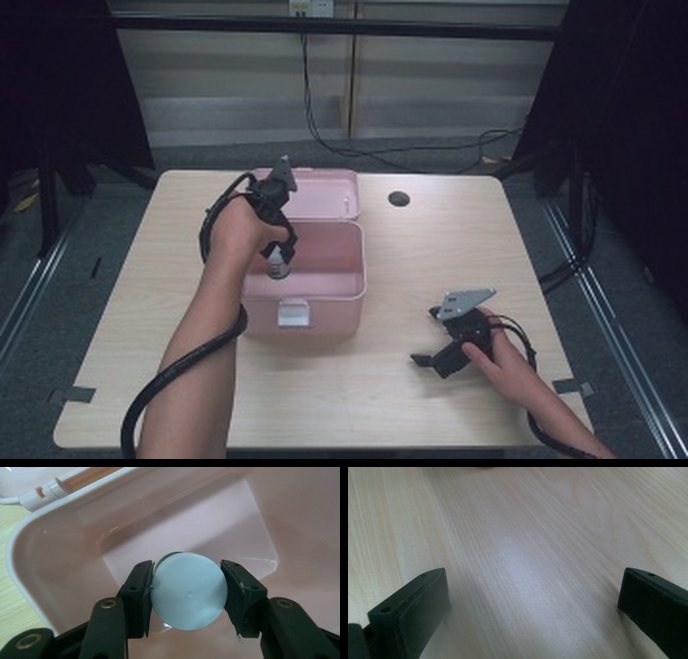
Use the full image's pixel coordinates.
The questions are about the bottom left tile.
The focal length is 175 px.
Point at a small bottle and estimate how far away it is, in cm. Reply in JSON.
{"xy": [188, 590], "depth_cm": 9.0}
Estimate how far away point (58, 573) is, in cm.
11.8
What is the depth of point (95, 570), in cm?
18.0
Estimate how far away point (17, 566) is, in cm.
8.8
